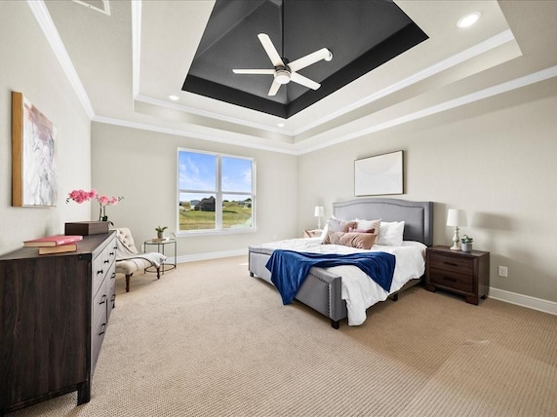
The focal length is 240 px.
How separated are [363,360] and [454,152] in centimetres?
315

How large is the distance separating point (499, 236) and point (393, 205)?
146 centimetres

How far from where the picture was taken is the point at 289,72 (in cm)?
269

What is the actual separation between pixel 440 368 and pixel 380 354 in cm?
41

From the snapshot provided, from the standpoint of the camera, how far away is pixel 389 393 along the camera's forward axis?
59.5 inches

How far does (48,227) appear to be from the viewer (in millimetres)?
2193

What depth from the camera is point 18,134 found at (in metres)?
1.63

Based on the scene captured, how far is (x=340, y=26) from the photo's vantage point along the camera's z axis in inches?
113

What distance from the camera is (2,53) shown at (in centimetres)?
151

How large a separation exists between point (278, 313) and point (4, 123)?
8.65 ft

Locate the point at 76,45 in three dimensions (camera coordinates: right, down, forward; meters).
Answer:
(-1.88, -1.53, 2.32)

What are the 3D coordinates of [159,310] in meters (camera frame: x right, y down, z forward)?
(-1.34, 1.16, 2.77)

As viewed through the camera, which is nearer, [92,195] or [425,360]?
[425,360]

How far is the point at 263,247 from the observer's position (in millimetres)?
3631

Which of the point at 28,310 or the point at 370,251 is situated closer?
the point at 28,310

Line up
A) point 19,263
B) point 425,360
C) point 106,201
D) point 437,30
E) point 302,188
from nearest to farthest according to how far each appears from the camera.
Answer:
point 19,263 → point 425,360 → point 437,30 → point 106,201 → point 302,188

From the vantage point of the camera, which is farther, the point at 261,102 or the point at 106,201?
the point at 261,102

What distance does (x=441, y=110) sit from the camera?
11.4ft

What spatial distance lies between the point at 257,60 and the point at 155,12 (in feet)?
5.17

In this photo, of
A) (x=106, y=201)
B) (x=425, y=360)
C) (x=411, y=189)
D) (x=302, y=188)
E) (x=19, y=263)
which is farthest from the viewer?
(x=302, y=188)

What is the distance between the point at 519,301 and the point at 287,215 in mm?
4546

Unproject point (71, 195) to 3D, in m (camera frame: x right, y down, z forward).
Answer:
(-1.95, -0.12, 2.35)

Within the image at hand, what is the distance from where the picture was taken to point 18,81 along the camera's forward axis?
1686mm
